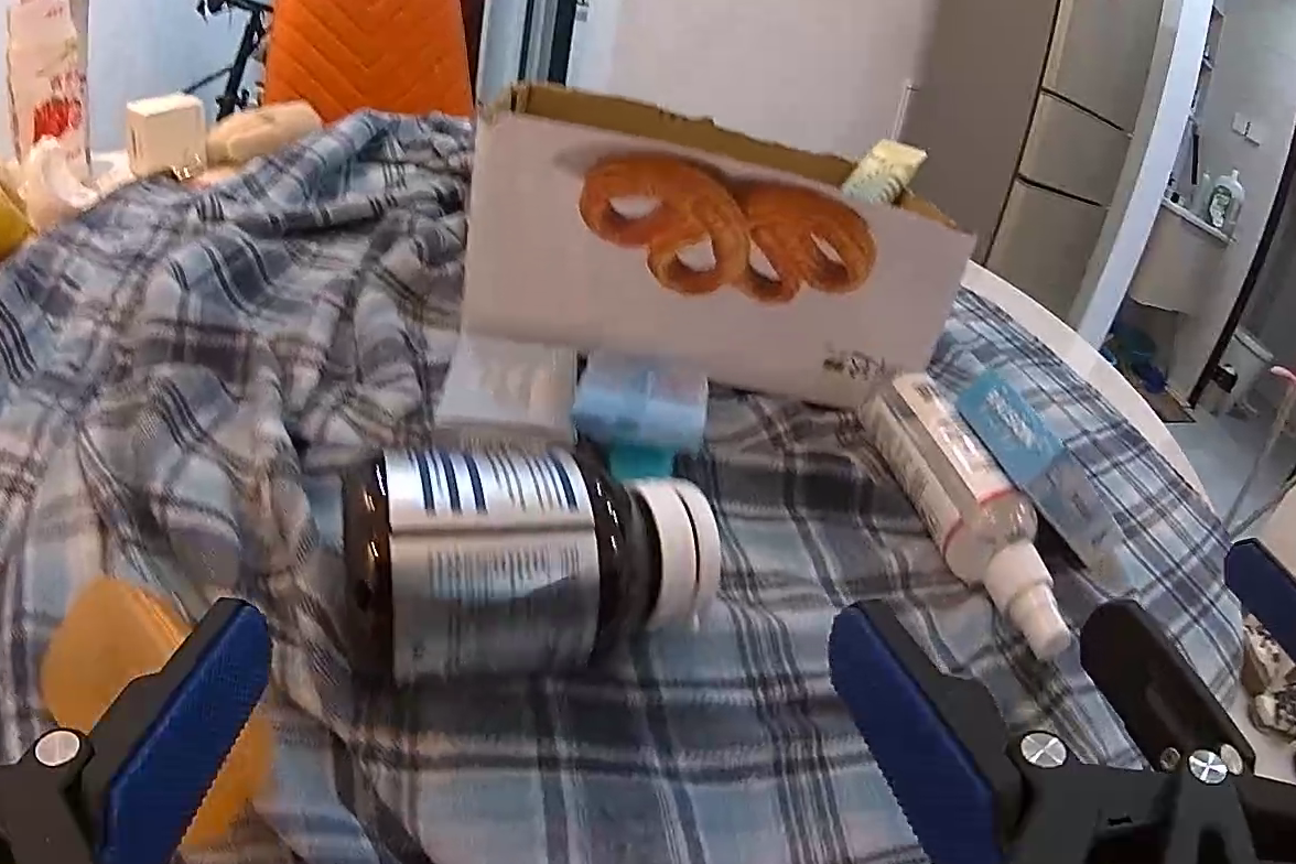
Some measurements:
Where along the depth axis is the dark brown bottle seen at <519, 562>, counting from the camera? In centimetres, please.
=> about 13.4 cm
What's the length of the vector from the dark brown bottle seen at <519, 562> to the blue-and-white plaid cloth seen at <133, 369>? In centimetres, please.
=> about 18.2 cm
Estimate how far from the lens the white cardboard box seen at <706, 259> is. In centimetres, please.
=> about 25.5 cm
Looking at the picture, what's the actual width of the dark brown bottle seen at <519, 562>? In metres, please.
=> about 0.049 m
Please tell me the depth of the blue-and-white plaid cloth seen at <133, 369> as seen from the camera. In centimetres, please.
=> about 22.3 cm
